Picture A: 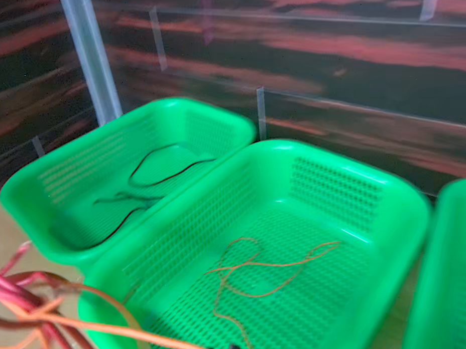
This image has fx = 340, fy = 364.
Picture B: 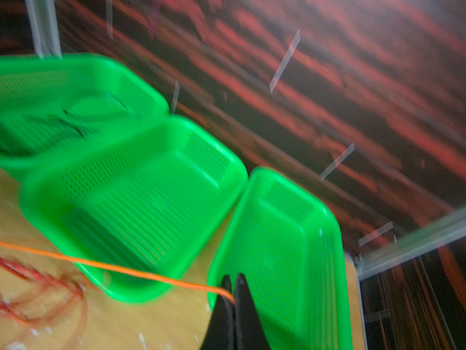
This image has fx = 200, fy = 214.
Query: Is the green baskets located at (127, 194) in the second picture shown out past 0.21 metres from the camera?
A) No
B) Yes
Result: B
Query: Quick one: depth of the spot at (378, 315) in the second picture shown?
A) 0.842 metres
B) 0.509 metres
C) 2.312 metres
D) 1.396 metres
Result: B
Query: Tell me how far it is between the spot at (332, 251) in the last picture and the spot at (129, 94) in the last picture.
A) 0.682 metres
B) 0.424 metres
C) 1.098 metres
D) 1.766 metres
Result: A
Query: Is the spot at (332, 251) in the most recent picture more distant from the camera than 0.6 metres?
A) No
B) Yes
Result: A
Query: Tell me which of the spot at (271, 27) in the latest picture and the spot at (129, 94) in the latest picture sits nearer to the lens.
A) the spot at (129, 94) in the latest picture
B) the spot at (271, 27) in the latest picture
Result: B
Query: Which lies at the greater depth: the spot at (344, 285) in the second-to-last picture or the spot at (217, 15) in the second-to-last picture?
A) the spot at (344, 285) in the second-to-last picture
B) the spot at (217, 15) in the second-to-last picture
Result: B
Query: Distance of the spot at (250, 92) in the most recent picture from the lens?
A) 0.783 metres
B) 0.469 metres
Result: B
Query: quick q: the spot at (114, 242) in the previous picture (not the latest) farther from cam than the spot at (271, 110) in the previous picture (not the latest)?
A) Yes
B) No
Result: B
